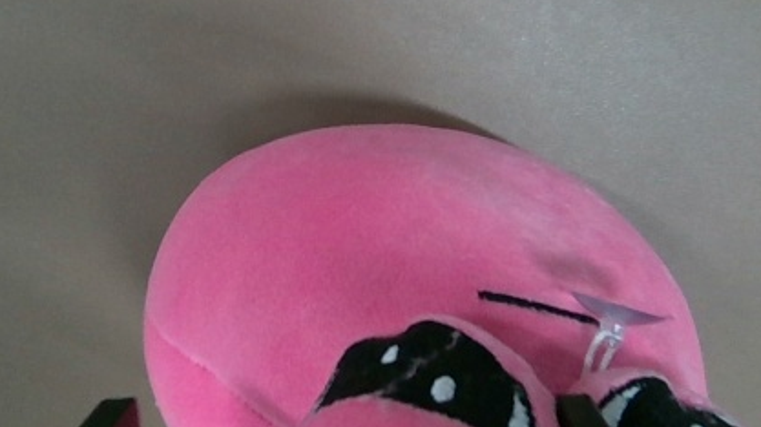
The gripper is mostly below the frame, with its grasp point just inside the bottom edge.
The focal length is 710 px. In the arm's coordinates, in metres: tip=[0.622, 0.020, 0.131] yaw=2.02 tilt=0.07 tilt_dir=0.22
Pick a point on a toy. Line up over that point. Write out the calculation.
Toy: pixel (380, 300)
Spot straight below the gripper: (348, 409)
Offset right in the picture ≈ 0.007 m
Offset up in the picture ≈ 0.009 m
Picture right, in the arm's axes = (cos(yaw), sin(yaw)) = (cos(2.02), sin(2.02)) = (-0.434, 0.901)
Picture up, in the arm's axes = (-sin(yaw), cos(yaw)) = (-0.901, -0.434)
Move = offset right × picture right + offset up × picture up = 0.007 × (-0.434, 0.901) + 0.009 × (-0.901, -0.434) = (-0.011, 0.002) m
New position = tip + move = (0.622, 0.020) + (-0.011, 0.002) = (0.611, 0.022) m
Distance to move = √((-0.011)² + 0.002²) = 0.011 m
Lined up before moving (within 0.02 m)? 0.011 < 0.02, so yes
